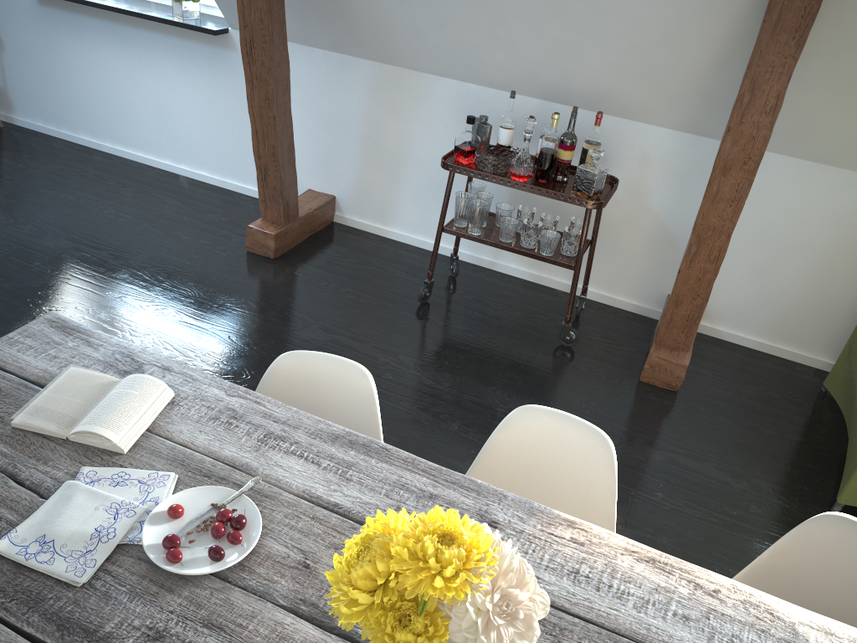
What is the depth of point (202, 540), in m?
1.31
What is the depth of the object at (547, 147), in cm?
324.2
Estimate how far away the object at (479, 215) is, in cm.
345.3
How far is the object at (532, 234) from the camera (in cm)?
341.3
